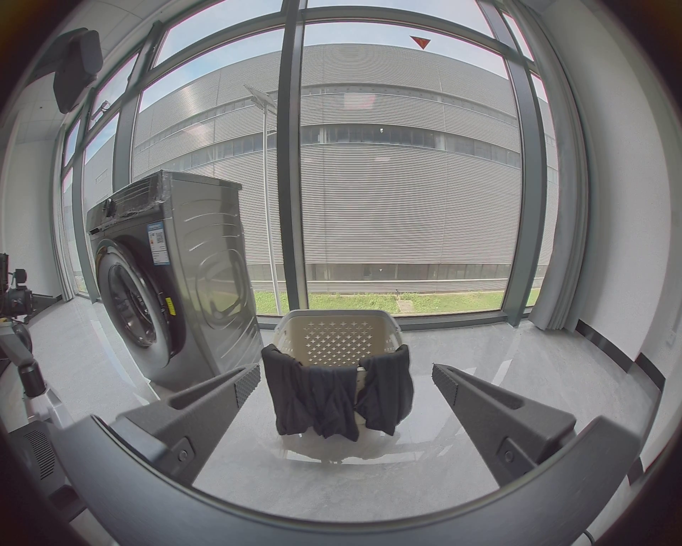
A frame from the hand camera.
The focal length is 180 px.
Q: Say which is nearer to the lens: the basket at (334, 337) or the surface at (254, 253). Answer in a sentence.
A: Between the basket at (334, 337) and the surface at (254, 253), the one closer to the camera is the basket at (334, 337).
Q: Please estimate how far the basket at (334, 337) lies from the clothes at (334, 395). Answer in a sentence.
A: The clothes at (334, 395) lie at a distance from the basket at (334, 337) of about 27.7 centimetres.
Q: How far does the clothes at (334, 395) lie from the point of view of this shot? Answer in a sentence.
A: The camera is separated from the clothes at (334, 395) by 41.8 centimetres.
